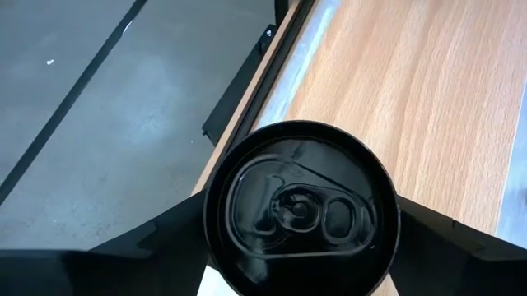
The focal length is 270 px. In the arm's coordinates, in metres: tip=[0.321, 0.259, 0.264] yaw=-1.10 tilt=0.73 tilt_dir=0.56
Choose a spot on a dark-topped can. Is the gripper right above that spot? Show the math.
Dark-topped can: at (300, 209)
Going straight down, the gripper lands at: (290, 197)
Error right in the picture ~ 0.003 m
Error up in the picture ~ -0.010 m
Picture right, in the arm's axes = (cos(yaw), sin(yaw)) = (cos(-1.10), sin(-1.10)) = (0.454, -0.891)
Picture up, in the arm's axes = (-sin(yaw), cos(yaw)) = (0.891, 0.454)
Move = error right * picture right + error up * picture up = 0.003 * (0.454, -0.891) + (-0.010) * (0.891, 0.454) = (-0.008, -0.007) m
Goal = tip + move = (0.321, 0.259) + (-0.008, -0.007) = (0.313, 0.252) m
Distance to move = sqrt((-0.008)**2 + (-0.007)**2) = 0.011 m
Lined up (within 0.02 m)? 0.011 < 0.02, so yes
